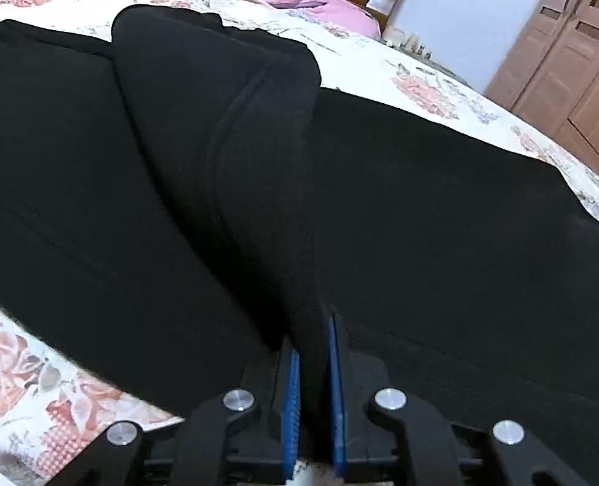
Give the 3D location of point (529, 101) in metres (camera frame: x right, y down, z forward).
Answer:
(0.892, -0.552, 1.213)

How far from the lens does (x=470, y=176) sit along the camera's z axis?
249mm

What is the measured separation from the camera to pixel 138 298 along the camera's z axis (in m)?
0.126

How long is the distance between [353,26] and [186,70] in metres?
1.141

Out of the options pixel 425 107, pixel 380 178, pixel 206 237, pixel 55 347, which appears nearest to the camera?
pixel 55 347

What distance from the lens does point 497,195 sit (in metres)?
0.246

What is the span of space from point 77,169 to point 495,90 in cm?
187.4

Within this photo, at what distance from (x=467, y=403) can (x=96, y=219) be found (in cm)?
16.7

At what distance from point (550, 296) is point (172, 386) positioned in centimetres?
21.3

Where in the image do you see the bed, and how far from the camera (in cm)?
(31, 383), 9.6 cm

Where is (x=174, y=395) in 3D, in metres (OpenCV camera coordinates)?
(-0.041, 0.049, 0.111)

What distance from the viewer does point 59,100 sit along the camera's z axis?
0.576 feet

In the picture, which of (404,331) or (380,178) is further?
(380,178)

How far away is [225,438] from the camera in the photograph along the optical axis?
2.64 inches

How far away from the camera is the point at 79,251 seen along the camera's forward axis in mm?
129

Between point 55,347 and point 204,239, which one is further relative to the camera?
point 204,239

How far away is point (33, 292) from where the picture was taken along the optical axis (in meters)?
0.113

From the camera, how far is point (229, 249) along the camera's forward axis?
0.139 metres
